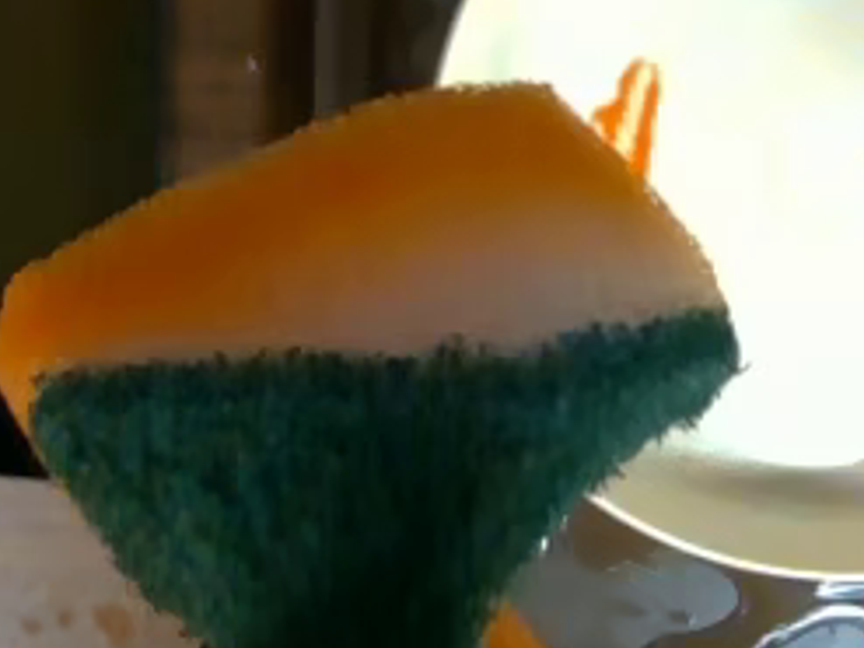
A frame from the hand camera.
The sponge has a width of 4.2 cm.
